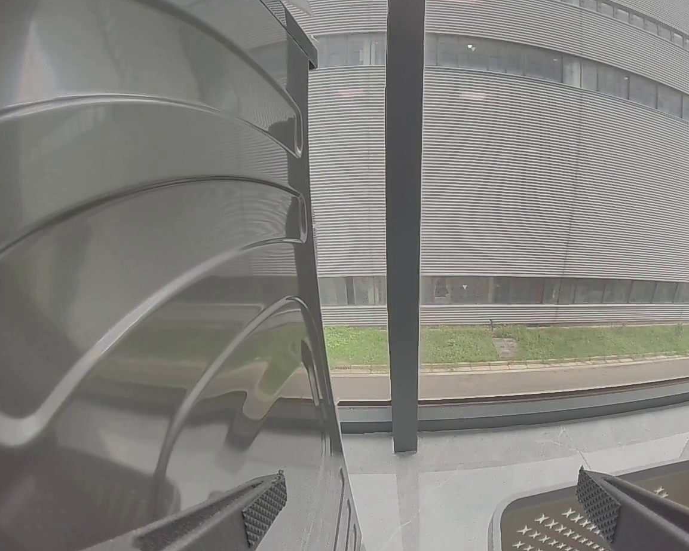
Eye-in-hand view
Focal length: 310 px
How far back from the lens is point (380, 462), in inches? 28.6
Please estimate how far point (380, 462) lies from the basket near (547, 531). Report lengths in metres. 0.520
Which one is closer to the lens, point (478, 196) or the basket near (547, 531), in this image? basket near (547, 531)
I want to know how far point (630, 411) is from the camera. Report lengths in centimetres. 68.2
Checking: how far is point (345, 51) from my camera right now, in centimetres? 62.4
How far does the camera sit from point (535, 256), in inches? 27.7
